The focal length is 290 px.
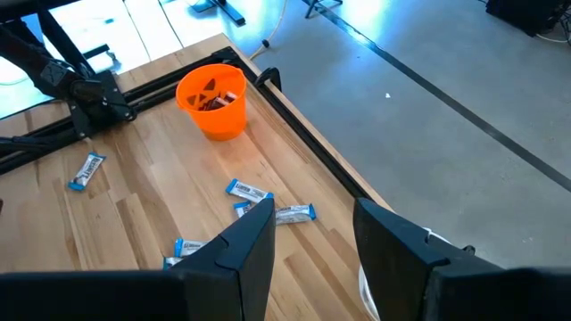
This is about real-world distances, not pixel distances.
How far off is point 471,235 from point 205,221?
1350 mm

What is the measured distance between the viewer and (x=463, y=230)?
1405mm

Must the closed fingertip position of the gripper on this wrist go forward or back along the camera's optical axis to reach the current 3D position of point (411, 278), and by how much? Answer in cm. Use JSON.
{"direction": "back", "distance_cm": 4.4}

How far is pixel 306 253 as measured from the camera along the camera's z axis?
1.716ft

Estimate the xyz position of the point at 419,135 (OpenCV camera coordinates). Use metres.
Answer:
(0.771, -0.147, 1.733)

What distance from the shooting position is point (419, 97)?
1.911 metres

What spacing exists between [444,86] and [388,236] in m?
2.197

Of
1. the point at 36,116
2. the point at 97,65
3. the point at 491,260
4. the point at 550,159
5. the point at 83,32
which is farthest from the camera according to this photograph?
the point at 83,32

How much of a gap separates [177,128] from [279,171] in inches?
11.05

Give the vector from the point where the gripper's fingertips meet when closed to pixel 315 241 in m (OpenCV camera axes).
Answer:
(0.034, 0.131, 0.426)

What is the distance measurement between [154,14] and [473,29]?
2716 mm

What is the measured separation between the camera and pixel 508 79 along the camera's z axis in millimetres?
1969

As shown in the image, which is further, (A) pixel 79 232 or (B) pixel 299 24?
(B) pixel 299 24

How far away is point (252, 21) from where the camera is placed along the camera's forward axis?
2.502 m

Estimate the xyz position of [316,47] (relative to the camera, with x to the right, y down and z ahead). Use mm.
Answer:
(194, -881, 2254)

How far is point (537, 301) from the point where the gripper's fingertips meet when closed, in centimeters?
7.6

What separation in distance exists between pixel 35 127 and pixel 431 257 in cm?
94.0

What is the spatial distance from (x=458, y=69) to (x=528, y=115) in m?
0.540

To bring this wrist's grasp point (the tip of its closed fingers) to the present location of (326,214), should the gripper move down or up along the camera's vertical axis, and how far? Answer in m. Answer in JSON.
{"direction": "down", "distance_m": 0.086}

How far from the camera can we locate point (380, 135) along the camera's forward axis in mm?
1751

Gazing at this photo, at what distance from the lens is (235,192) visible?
0.589 metres

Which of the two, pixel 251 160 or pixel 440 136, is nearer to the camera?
pixel 251 160

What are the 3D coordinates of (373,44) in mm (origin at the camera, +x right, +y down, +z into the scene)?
(640, -909, 2250)

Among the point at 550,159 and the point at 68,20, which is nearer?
the point at 550,159

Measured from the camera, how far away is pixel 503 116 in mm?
1791

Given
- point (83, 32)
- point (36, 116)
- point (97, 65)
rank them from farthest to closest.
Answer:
point (83, 32) → point (97, 65) → point (36, 116)

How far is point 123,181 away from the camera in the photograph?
2.045 ft
